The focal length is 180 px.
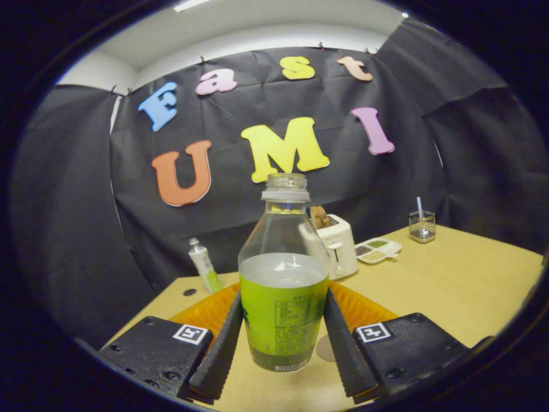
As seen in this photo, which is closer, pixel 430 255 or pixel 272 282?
pixel 272 282

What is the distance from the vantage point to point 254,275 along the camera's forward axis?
3.82 inches

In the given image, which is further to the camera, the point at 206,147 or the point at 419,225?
the point at 206,147

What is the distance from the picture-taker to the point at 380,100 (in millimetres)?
698

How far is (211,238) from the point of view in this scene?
0.730 metres

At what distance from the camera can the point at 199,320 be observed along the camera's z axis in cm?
7.8

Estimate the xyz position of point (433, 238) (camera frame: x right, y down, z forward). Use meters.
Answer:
(0.545, 0.127, 0.443)

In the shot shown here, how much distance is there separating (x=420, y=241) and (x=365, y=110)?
0.728 meters

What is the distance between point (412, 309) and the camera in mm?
211

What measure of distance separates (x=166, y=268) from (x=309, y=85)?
124.1cm

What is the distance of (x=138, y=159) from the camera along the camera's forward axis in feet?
2.310

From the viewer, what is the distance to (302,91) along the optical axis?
2.371 ft

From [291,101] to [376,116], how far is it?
1.401 ft

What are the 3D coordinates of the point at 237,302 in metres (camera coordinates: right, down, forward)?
(-0.026, 0.074, 0.105)

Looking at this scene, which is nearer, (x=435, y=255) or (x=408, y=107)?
(x=435, y=255)

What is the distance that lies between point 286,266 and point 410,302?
34.5 cm

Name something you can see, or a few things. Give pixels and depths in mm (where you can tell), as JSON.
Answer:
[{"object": "small pale round coaster", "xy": [326, 348]}, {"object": "white stick", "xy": [421, 224], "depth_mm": 467}, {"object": "white toaster", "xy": [339, 246], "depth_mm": 414}, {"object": "green label", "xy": [283, 292], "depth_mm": 89}, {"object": "ribbed orange plastic tray", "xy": [365, 305], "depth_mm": 86}, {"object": "light wooden desk", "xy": [456, 286]}]

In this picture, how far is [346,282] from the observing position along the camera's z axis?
0.413 m
